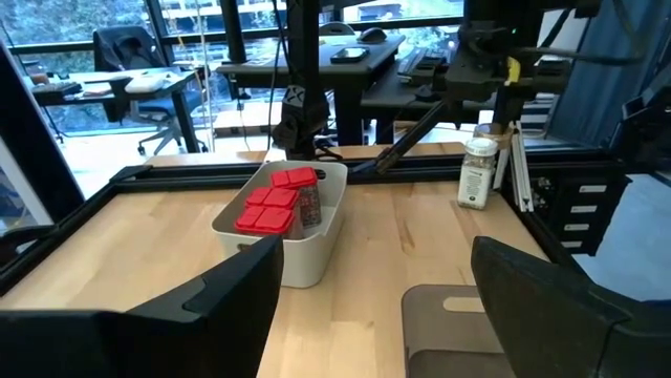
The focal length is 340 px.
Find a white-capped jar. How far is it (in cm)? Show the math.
Pixel: (480, 146)
Endpoints: (470, 206), (483, 137)
Size in pixels = √((483 − 470)² + (206 − 137)²) = 70 px
Physical size ≈ 11.1 cm
Depth = focal length × physical size / size in pixels = 340 × 11.1 / 70 = 53.9 cm
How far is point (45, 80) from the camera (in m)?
2.055
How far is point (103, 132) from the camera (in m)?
3.353
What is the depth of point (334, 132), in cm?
98.0
